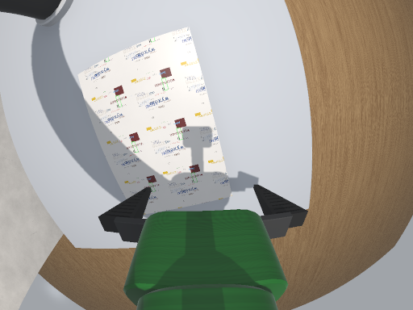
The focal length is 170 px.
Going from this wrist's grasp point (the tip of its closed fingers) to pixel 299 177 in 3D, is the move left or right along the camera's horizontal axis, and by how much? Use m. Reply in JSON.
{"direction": "right", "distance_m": 0.167}

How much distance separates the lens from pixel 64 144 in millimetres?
228

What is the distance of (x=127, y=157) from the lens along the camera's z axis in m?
0.23

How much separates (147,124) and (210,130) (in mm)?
85

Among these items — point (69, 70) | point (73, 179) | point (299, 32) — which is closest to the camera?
point (69, 70)

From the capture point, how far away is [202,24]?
7.00 inches

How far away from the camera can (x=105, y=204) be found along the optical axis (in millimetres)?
274

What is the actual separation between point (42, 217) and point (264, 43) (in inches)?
28.48

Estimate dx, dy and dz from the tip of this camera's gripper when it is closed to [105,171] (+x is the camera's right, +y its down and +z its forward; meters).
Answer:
(-0.163, -0.007, 0.078)

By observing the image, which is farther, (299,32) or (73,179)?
(299,32)

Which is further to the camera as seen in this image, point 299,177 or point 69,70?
point 299,177

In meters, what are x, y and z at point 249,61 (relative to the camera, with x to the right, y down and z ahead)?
(0.057, -0.123, 0.199)

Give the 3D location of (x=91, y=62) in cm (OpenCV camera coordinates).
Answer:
(-16.7, -13.4, 18.5)

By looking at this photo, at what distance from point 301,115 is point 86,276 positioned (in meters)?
2.83

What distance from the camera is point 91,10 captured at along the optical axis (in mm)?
151

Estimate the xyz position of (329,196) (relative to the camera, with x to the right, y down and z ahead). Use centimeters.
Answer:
(99.7, 33.7, 111.6)

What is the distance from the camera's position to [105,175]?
0.25 m

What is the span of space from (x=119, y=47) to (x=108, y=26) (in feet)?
0.14

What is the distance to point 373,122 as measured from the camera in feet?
2.92

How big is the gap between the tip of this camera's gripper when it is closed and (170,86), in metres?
0.13

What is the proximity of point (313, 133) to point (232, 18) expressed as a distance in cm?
97.0

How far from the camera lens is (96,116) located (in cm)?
20.7

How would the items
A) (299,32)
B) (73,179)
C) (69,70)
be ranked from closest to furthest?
(69,70) < (73,179) < (299,32)

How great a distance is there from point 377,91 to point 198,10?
151.6 cm

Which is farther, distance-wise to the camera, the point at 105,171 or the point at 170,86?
the point at 105,171

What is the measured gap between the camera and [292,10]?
0.63m
